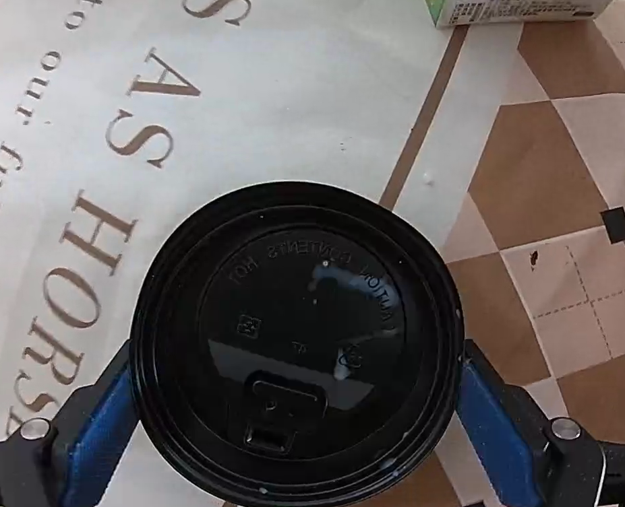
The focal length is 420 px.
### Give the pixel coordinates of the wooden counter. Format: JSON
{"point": null}

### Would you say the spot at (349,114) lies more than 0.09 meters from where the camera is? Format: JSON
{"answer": true}

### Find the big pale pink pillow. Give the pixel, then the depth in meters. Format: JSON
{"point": null, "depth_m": null}

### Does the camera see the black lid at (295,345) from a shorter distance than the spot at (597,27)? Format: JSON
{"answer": true}

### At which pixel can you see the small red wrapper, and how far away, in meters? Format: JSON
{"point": null, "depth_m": null}

